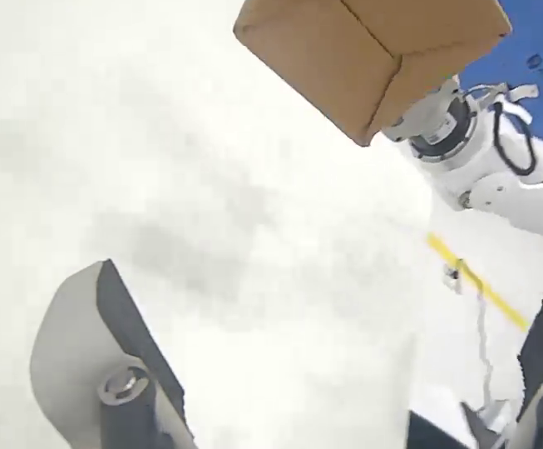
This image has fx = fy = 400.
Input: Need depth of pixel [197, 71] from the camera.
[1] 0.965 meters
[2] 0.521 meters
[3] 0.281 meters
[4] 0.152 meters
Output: 2
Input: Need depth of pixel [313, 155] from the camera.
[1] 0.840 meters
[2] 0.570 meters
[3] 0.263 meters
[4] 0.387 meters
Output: 2
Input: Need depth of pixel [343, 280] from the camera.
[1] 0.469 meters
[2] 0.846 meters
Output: 1
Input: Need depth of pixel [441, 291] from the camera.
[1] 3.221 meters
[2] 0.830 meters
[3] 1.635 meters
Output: 3
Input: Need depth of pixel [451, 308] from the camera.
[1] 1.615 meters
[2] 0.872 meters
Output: 1
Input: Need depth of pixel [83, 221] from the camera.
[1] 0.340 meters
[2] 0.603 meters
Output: 1
